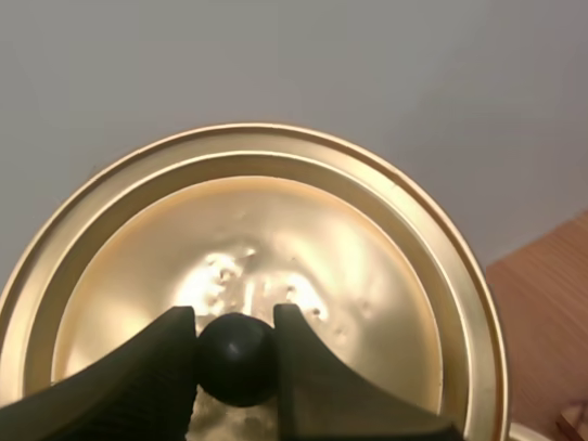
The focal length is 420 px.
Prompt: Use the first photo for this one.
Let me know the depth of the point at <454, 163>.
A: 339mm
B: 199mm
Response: A: 339mm

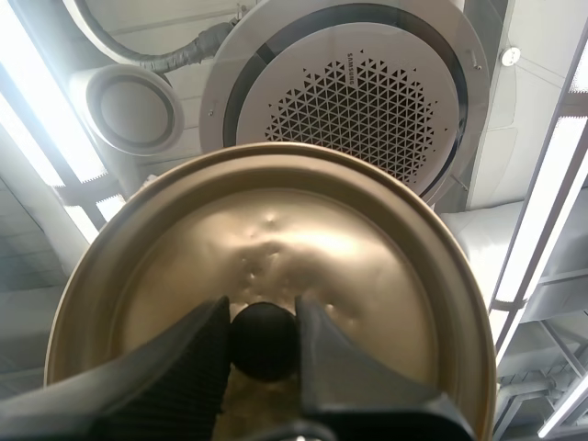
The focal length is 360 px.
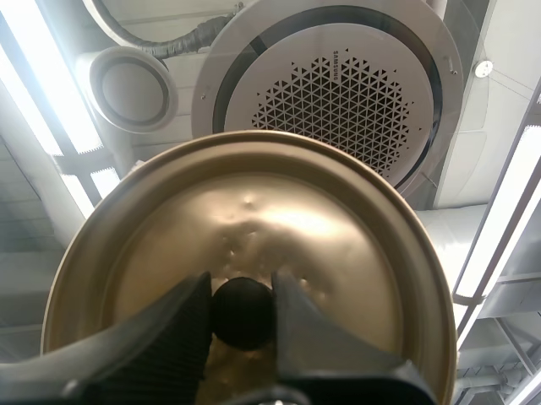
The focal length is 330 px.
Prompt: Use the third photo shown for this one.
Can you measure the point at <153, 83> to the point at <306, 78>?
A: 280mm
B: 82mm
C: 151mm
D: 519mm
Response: D: 519mm

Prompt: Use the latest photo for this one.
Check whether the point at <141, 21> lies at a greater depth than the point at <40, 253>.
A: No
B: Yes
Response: A: No

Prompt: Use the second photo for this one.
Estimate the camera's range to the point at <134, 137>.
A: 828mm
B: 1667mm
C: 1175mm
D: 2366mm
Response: C: 1175mm

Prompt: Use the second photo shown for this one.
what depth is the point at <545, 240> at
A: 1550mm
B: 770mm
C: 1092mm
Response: A: 1550mm

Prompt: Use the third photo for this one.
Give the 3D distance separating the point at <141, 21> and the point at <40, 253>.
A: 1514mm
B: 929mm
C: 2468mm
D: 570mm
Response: A: 1514mm

